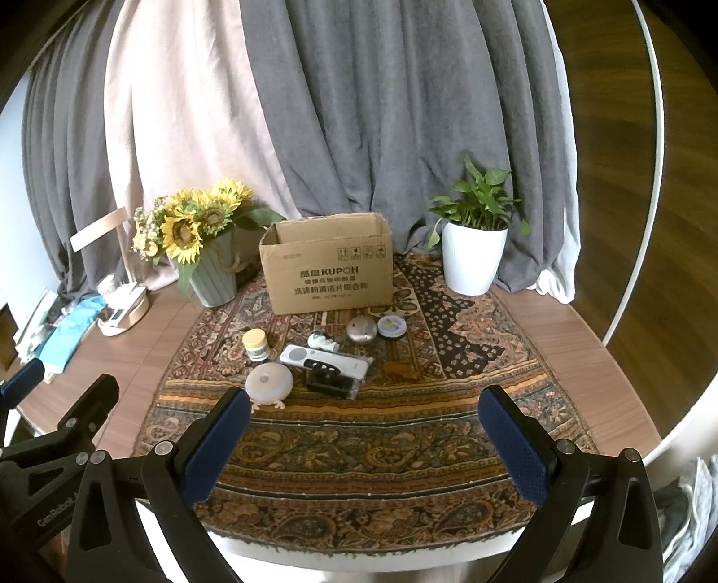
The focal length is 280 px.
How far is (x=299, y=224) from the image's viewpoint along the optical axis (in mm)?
564

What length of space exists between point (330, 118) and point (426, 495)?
2.179 feet

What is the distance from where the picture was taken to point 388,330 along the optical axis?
17.94 inches

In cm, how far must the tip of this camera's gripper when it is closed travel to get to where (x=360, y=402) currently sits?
24.8

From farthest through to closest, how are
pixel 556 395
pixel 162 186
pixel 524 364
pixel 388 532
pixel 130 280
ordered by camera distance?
1. pixel 130 280
2. pixel 162 186
3. pixel 524 364
4. pixel 556 395
5. pixel 388 532

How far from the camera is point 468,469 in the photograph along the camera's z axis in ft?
0.87

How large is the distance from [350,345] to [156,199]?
1.607 feet

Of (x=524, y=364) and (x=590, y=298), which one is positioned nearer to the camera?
(x=524, y=364)

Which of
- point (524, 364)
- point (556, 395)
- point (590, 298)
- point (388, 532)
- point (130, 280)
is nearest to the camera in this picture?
point (388, 532)

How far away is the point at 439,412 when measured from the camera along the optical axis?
33.8cm

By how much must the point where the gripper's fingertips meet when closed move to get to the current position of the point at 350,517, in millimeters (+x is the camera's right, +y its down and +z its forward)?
(-15, 182, 102)

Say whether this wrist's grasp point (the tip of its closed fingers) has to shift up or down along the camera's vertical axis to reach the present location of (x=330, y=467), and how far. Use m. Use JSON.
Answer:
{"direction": "down", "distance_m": 0.147}

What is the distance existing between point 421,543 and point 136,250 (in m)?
0.66

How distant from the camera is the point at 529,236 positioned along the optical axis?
48.5cm

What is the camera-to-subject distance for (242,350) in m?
0.45

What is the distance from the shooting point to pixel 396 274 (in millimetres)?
646

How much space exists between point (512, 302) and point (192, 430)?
0.60 m

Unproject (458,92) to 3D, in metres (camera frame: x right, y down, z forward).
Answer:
(0.190, -0.434, 0.404)

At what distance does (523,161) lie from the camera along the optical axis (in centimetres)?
41.6

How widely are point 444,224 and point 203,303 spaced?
0.56 meters

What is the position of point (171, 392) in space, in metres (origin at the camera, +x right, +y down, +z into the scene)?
(-0.322, 0.140, 0.367)

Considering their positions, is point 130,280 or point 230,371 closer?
point 230,371

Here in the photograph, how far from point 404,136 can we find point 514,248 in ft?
1.12

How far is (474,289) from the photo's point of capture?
1.812 feet

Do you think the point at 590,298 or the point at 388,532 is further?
the point at 590,298

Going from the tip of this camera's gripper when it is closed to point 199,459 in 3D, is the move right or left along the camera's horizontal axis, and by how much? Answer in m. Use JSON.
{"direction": "left", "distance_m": 0.051}

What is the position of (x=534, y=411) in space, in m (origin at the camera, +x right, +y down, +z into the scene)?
(0.240, 0.144, 0.317)
